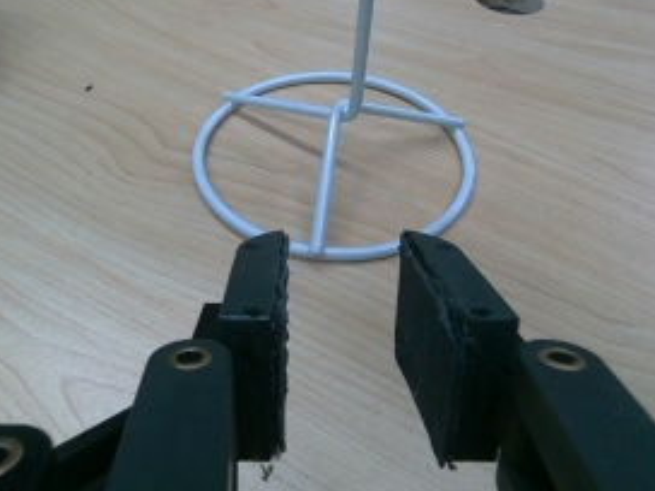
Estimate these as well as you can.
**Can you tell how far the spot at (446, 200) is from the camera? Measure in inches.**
9.4 inches

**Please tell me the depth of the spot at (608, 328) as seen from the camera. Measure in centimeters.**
19.9 centimeters

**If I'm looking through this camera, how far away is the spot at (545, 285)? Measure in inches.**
8.3 inches

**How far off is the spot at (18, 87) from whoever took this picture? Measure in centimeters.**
28.2 centimeters

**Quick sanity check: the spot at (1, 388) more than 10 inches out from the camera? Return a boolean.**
false

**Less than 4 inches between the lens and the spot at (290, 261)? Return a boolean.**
false

